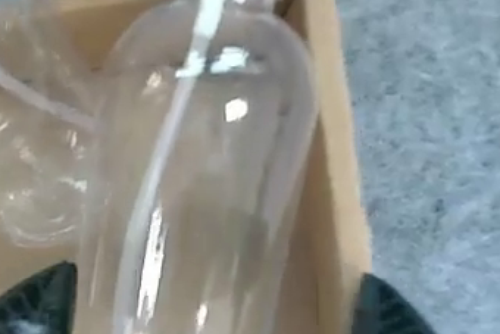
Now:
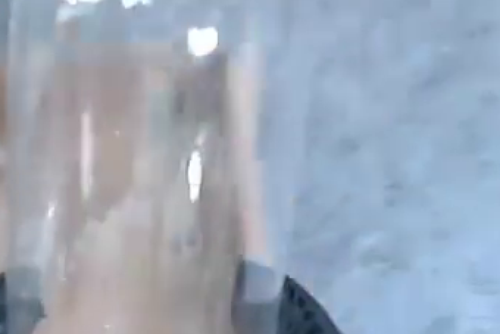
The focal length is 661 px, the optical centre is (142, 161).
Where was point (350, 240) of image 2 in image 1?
[441, 206]
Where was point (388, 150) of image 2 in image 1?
[485, 90]
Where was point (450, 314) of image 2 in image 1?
out of view
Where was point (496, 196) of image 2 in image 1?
out of view
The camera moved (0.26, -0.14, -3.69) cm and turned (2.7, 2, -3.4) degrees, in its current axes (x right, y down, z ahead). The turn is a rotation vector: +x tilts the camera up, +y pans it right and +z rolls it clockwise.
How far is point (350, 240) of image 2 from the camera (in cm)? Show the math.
In image 1: (441, 206)
Lens distortion: small
With the camera's turn undone = (441, 206) rotated by (-2.7, -2, 3.4) degrees = (411, 253)
Disparity in x = 411 - 350 = 61 px
Pixels from centre = 411 - 142 = 269 px
Depth = (focal length * move right - pixels from centre * move ahead) / disparity = (661 * 0.26 - 269 * (-3.69)) / 61 = (171.86 - (-992.61)) / 61 = 1164.47 / 61 = 19.1 cm
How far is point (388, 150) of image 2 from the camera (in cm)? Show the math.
In image 1: (485, 90)
Lens distortion: small
With the camera's turn undone = (485, 90) rotated by (-2.7, -2, 3.4) degrees = (458, 142)
Disparity in x = 458 - 388 = 70 px
Pixels from centre = 458 - 142 = 316 px
Depth = (focal length * move right - pixels from centre * move ahead) / disparity = (661 * 0.26 - 316 * (-3.69)) / 70 = (171.86 - (-1166.04)) / 70 = 1337.9 / 70 = 19.1 cm
